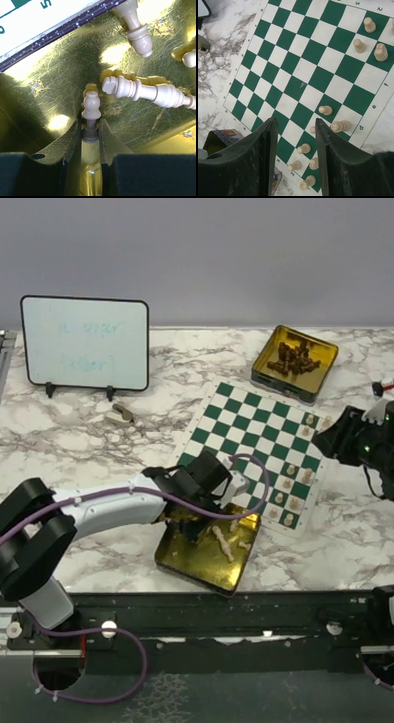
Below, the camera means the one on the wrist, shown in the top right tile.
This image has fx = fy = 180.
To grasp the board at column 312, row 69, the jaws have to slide right.
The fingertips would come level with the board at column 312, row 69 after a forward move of 16cm.
